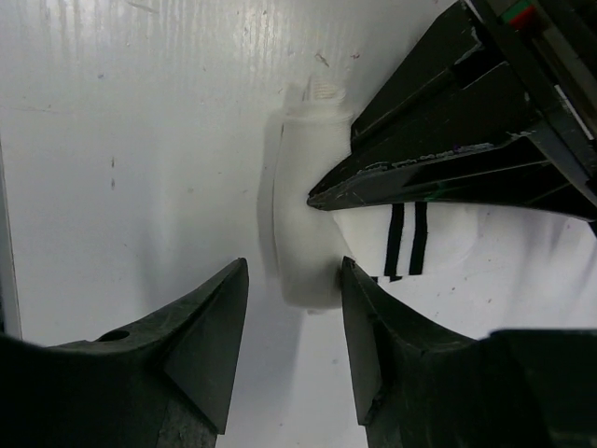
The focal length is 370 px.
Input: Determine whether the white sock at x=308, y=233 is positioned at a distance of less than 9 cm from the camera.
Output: no
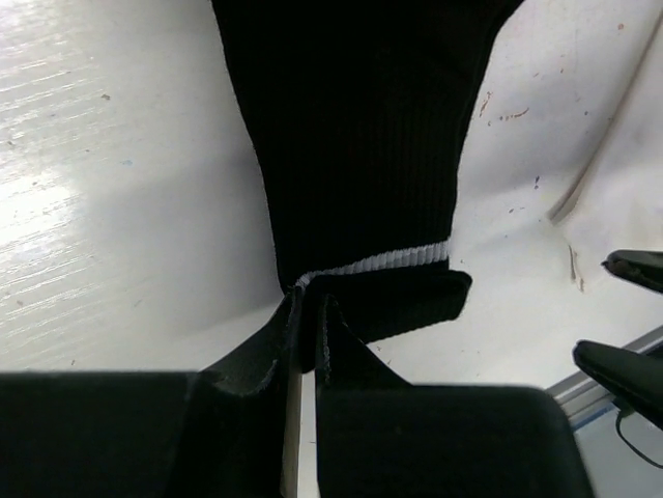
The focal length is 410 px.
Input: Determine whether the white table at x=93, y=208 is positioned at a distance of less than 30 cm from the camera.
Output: yes
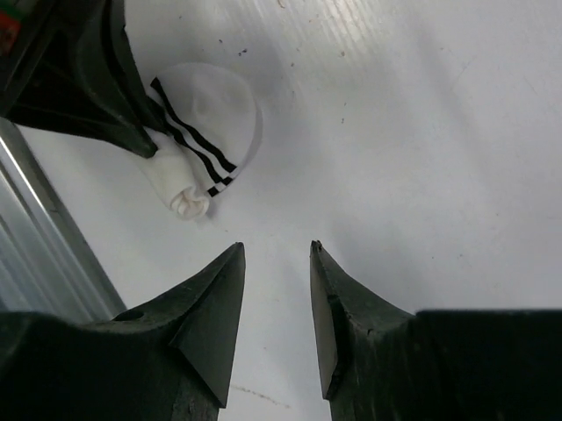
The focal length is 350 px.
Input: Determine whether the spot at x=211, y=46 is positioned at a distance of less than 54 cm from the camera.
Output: yes
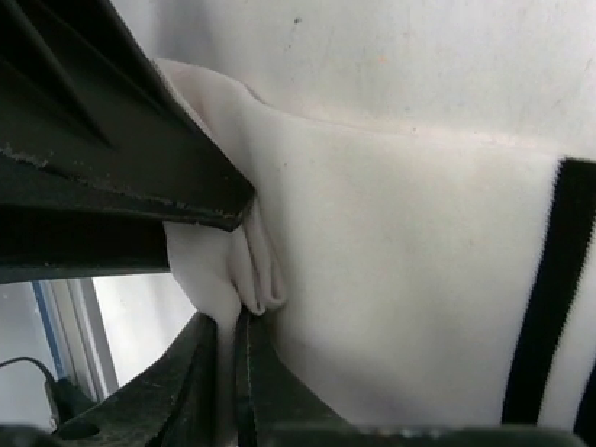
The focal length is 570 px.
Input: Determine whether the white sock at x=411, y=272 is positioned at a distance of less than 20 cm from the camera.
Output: yes
